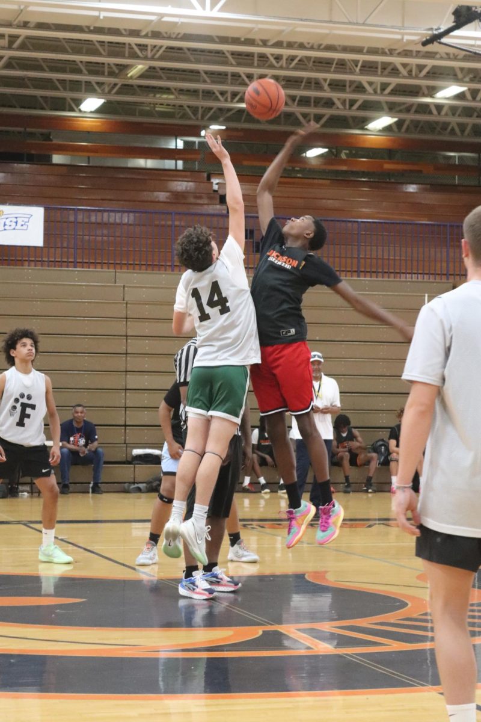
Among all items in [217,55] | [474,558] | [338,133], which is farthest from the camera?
[338,133]

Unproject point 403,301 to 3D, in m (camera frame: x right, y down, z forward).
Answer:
(3.01, -1.10, 16.83)

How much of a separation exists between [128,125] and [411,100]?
6.22m

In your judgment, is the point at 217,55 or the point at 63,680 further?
the point at 217,55

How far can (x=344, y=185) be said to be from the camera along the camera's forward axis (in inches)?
810

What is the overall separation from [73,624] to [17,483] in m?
9.37

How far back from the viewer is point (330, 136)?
21016 millimetres

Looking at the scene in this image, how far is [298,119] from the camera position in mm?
20828

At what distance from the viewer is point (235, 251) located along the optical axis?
5406 mm

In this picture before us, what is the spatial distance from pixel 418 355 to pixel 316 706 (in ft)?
4.85

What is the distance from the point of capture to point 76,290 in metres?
15.6

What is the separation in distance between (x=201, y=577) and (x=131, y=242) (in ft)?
43.6

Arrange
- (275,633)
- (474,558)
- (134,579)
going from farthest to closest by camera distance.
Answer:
(134,579), (275,633), (474,558)

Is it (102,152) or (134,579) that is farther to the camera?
(102,152)

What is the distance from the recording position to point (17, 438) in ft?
22.9

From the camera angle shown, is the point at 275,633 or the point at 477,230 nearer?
the point at 477,230

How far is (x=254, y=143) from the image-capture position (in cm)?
2114

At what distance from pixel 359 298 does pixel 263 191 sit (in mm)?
1097

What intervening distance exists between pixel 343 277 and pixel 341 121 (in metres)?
5.74

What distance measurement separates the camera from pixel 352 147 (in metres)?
21.6

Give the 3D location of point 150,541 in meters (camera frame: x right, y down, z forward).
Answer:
(-0.69, 1.38, 6.94)

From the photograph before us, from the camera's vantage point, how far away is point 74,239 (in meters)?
16.4

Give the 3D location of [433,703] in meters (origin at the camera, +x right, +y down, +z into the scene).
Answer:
(0.72, 1.28, 3.39)
